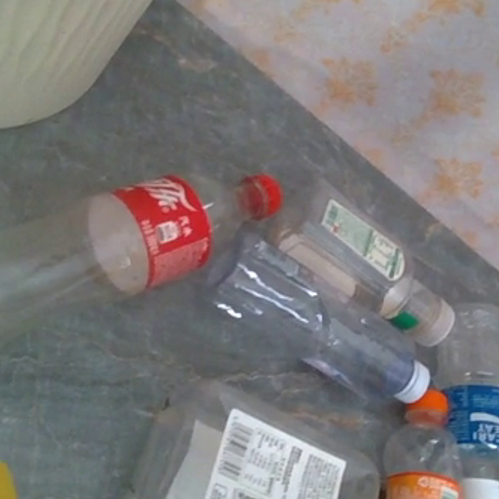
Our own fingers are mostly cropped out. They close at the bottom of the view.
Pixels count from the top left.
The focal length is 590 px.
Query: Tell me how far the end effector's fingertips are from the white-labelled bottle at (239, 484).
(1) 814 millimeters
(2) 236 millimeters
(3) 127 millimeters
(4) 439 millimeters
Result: (2) 236 millimeters
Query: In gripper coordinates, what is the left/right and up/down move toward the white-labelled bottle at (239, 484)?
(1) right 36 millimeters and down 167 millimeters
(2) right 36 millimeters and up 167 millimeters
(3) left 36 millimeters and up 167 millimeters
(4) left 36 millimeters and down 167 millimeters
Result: (4) left 36 millimeters and down 167 millimeters
